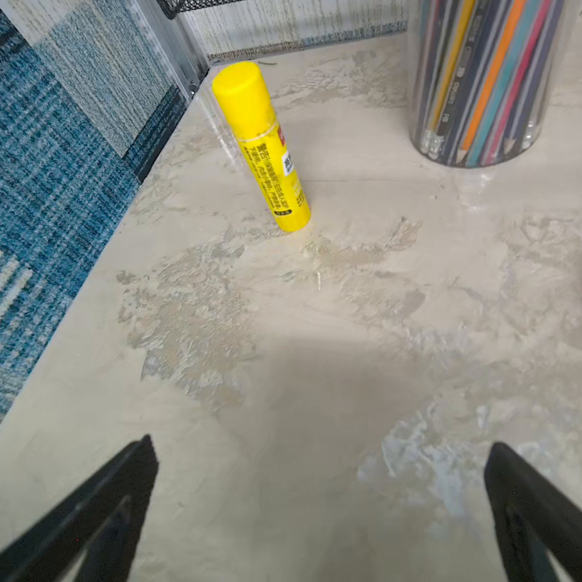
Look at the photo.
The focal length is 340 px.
Looking at the yellow glue stick, how wide is it? Answer in a sentence. Side to side, the width of the yellow glue stick is about 2.3 centimeters.
Roughly how far is the yellow glue stick located at (x=262, y=146) from the pencil cup located at (x=481, y=66) in the actual scene? Answer in a sentence. Measured in 3D, the distance from the yellow glue stick to the pencil cup is 11.7 centimeters.
Check the length of the yellow glue stick. Answer in a sentence. The true length of the yellow glue stick, not its pixel size, is 9.6 centimeters.
